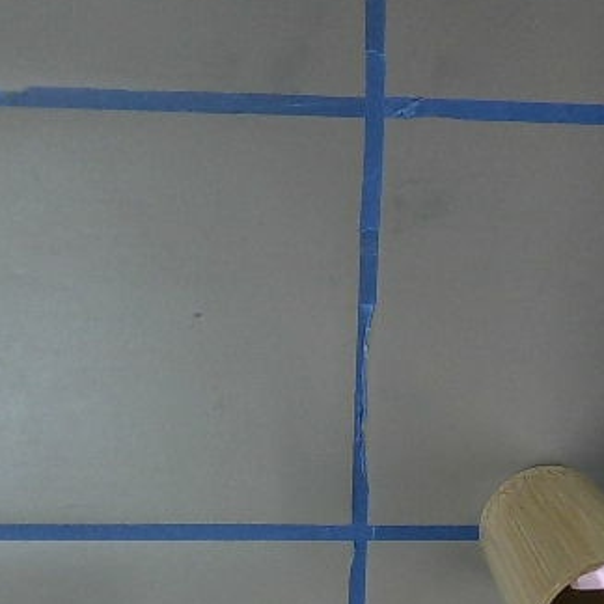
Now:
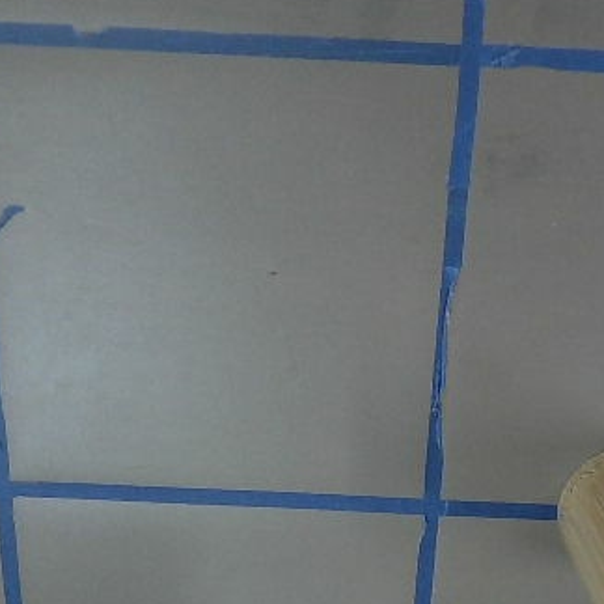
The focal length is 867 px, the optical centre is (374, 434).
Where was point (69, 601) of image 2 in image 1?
out of view
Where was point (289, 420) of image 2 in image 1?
[219, 454]
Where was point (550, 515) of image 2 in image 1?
[473, 535]
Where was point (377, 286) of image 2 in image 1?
[297, 324]
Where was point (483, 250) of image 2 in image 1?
[396, 288]
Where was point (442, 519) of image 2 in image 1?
[371, 543]
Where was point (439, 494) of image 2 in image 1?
[365, 521]
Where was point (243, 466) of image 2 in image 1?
[175, 501]
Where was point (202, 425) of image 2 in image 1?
[134, 463]
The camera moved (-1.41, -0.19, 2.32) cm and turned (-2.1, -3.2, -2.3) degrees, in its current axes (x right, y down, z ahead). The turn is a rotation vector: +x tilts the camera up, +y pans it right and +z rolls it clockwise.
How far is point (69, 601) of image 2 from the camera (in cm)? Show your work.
In image 1: out of view, so can't triangulate
Depth by eye ≈ 51.7 cm
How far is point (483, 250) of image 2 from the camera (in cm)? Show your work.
In image 1: (396, 288)
Lens distortion: small
With the camera's turn undone = (396, 288) rotated by (2.1, 3.2, 2.3) degrees = (451, 257)
Shift in x = 451 − 483 = -32 px
Pixels from centre = 451 − 374 = 77 px
Depth = (focal length × move right − pixels from centre × move ahead) / shift = (867 × (-1.41) − 77 × 2.32) / (-32) = (-1222.47 − 178.64) / (-32) = -1401.11 / (-32) = 43.8 cm
